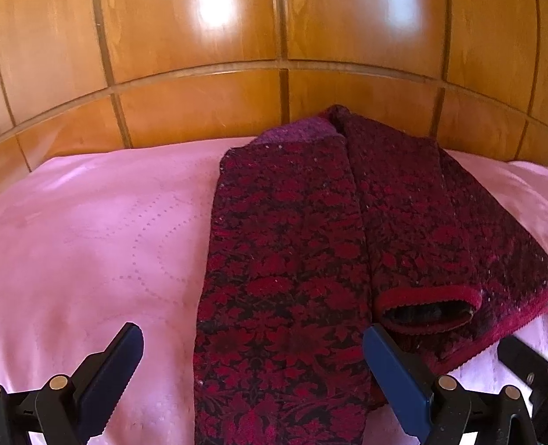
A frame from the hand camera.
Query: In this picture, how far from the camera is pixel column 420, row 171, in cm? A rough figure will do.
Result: 32 cm
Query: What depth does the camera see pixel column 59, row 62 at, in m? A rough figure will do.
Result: 0.43 m
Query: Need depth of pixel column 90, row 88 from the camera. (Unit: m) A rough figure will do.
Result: 0.50 m
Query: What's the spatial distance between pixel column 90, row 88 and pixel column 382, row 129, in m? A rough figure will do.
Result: 0.66 m
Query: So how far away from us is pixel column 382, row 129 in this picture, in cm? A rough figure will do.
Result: 44 cm
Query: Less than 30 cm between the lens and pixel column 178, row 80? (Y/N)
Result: N
